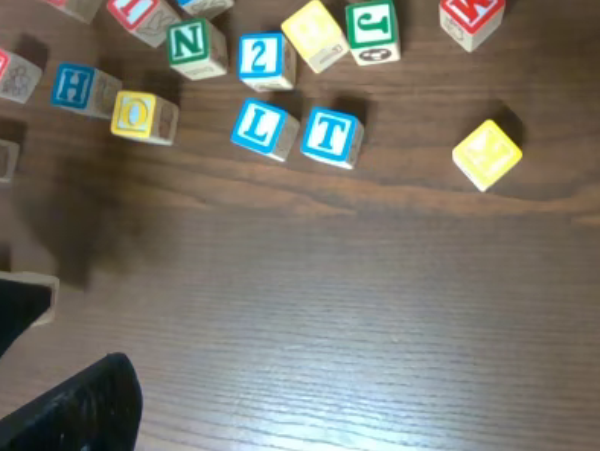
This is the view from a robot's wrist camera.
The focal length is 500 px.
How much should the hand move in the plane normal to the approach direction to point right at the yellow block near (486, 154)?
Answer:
It's 6.6 cm to the right and 2.6 cm down in the gripper's frame.
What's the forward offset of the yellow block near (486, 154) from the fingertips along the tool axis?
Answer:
20.5 cm ahead.
